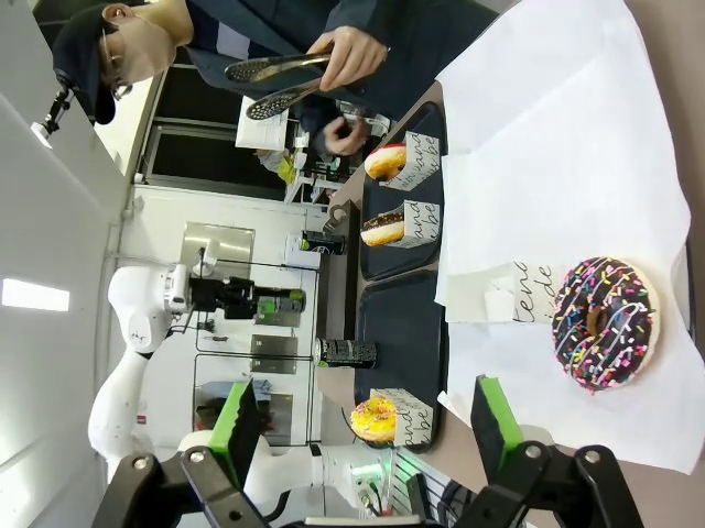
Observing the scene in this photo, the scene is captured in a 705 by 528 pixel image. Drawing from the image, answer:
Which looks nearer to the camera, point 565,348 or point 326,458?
point 565,348

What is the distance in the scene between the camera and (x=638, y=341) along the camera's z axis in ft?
0.640

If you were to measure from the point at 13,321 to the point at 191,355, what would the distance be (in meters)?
1.850

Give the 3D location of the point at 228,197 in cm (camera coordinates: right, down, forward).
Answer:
(-121.9, -81.8, 398.2)

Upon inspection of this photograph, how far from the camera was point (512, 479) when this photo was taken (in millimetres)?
78

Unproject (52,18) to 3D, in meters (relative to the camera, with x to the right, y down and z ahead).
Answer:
(-2.454, -2.158, 2.148)

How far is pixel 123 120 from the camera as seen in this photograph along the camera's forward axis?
3499 millimetres

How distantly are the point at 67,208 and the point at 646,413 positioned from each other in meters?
3.478

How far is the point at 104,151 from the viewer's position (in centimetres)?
310.5

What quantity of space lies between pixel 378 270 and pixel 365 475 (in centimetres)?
51.9

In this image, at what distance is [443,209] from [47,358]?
3.082 m

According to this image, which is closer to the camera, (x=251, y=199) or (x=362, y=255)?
(x=362, y=255)

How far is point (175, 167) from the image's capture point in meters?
3.928

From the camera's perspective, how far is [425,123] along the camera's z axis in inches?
21.77

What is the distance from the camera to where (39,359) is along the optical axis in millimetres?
2255

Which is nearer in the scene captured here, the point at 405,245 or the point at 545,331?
the point at 545,331

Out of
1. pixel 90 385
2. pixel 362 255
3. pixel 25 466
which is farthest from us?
pixel 90 385

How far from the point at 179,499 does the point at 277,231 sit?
13.193 feet

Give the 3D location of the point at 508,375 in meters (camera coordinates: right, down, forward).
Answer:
(0.153, 0.094, 0.352)

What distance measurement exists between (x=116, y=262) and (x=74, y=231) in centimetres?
90.2

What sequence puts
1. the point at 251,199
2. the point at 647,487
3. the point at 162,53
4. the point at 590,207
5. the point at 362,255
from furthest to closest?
the point at 251,199
the point at 362,255
the point at 162,53
the point at 590,207
the point at 647,487

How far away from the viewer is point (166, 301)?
677mm

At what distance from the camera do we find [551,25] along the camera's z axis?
0.297m
